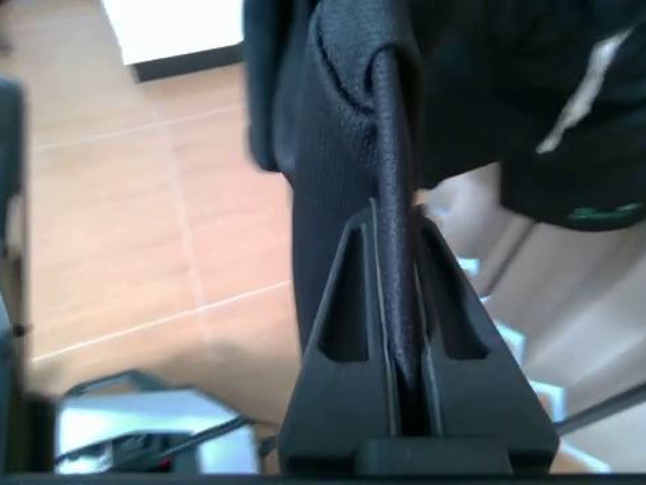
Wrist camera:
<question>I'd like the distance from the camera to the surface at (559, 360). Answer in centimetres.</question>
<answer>99.1 cm</answer>
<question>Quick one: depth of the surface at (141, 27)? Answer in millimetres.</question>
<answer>1656 mm</answer>
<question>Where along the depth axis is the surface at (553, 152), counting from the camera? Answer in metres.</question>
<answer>0.549 m</answer>
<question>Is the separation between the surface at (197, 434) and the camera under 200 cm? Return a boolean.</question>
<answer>True</answer>
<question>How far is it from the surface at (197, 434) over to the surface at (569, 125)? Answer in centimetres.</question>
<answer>85.5 cm</answer>
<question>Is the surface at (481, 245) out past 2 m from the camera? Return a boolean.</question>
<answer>False</answer>
